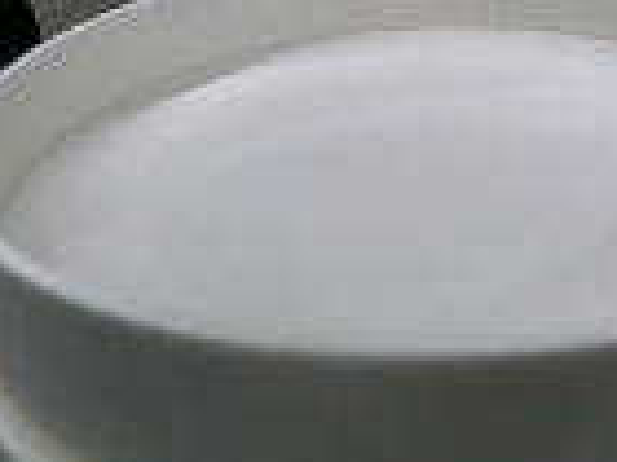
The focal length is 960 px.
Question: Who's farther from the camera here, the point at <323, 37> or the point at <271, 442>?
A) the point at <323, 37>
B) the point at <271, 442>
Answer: A) the point at <323, 37>

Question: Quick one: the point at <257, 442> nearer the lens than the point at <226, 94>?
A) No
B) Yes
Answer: B) Yes

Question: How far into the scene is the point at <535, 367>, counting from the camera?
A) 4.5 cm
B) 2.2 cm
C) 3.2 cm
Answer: A) 4.5 cm

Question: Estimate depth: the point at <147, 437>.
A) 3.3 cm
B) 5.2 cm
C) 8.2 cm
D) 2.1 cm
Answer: B) 5.2 cm

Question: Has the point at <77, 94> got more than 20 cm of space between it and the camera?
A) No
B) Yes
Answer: A) No

